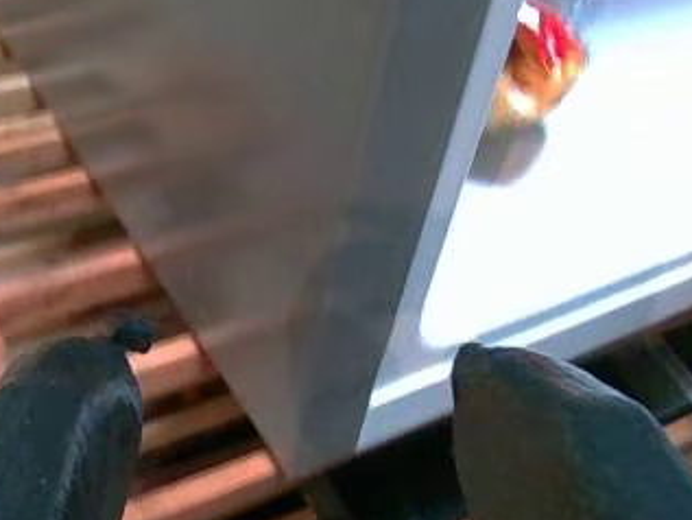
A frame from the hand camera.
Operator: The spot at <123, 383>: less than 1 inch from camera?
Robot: No.
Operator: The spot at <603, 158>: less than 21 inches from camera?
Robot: Yes.
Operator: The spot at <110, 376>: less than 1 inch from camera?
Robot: No.
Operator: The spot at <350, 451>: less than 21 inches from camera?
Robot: Yes.
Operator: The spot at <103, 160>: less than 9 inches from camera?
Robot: No.
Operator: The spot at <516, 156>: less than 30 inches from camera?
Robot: Yes.
